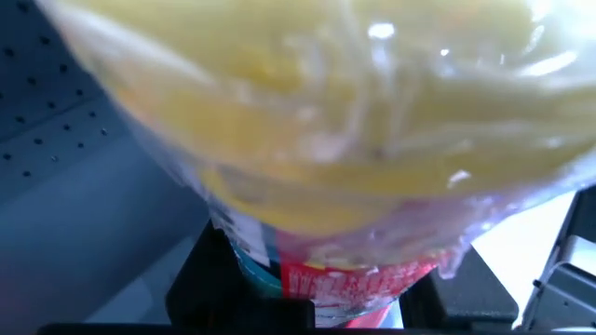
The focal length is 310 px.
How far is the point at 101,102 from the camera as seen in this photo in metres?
0.291

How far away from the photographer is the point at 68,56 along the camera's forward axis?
0.835 ft
